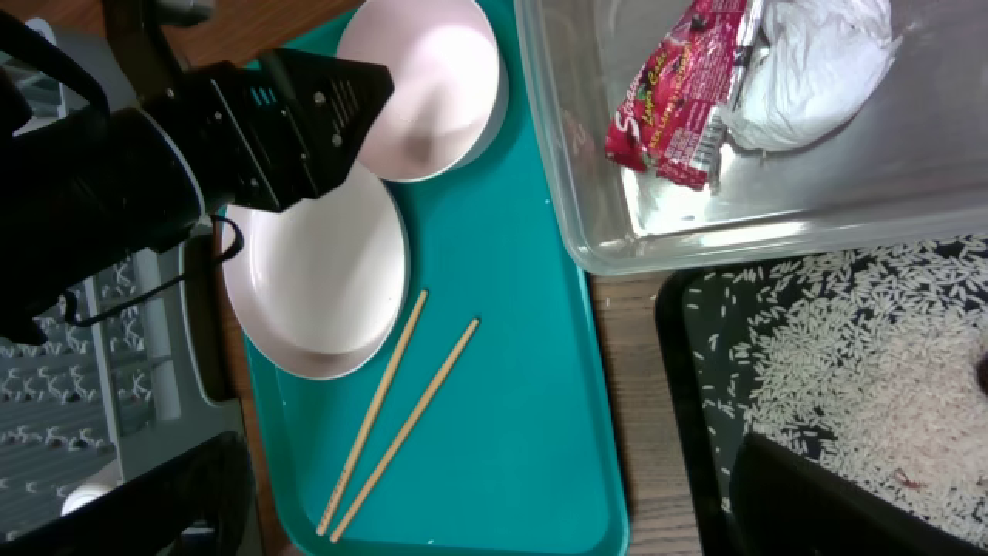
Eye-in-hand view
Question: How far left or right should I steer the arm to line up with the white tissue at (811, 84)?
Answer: Roughly 0.143 meters right for the white tissue at (811, 84).

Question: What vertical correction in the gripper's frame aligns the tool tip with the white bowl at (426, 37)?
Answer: For the arm to point straight at the white bowl at (426, 37), its up/down shift in the tool frame is 0.077 meters up.

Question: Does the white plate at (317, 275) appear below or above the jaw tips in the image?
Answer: In the image, the white plate at (317, 275) is above the jaw tips.

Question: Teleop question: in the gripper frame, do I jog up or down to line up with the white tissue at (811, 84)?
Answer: In the tool frame, the vertical direction toward the white tissue at (811, 84) is up.

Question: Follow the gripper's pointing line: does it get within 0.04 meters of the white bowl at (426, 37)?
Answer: Nope

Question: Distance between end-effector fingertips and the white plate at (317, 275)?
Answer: Approximately 0.345 meters.

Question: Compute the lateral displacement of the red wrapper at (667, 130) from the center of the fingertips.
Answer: 0.094 meters right, more or less.

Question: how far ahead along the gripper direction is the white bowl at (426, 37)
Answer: 0.299 meters along the approach axis.

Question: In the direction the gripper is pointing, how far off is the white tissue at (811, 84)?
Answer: 0.167 meters from the fingertips.

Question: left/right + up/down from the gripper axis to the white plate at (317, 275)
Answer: The sideways and vertical offset from the gripper's axis to the white plate at (317, 275) is 0.143 meters left and 0.098 meters down.

